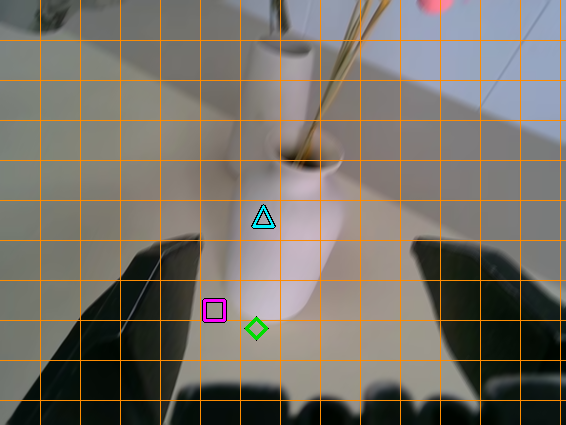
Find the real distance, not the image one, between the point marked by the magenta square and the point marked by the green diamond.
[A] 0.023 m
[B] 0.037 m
B
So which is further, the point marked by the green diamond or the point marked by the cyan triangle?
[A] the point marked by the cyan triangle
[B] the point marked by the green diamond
B
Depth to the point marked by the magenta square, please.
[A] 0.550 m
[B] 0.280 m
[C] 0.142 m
B
